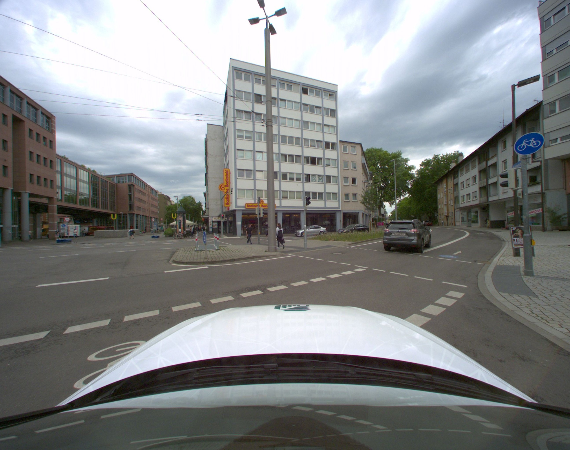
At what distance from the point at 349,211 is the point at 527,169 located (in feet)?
70.0

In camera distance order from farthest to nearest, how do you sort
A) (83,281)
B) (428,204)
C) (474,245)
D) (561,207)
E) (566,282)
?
(428,204) → (561,207) → (474,245) → (83,281) → (566,282)

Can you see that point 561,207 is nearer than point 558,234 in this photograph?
No

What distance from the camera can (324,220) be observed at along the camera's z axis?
1620 inches

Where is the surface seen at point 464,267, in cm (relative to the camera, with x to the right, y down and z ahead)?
(628, 153, 762)

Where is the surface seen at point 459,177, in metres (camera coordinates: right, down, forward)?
(36.40, -9.66, 45.46)

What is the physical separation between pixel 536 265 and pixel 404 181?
2688 inches

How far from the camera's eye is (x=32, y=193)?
3026cm

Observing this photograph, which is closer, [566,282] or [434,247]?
[566,282]

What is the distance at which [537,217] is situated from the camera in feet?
78.6

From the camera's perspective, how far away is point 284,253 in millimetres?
11761

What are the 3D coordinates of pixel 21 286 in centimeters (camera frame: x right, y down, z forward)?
(-722, 168, 576)

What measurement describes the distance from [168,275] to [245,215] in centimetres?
3086

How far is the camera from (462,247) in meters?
12.6

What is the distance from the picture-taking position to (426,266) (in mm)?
7601

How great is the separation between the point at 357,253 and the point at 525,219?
90.3 feet

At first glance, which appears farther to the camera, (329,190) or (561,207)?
(329,190)

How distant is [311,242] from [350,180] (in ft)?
77.5

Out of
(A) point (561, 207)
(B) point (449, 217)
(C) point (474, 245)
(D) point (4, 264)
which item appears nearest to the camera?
(D) point (4, 264)

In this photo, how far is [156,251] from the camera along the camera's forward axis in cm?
1447

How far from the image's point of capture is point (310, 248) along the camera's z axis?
13.7 metres

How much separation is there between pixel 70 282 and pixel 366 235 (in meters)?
18.8

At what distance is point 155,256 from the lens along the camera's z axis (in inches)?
476
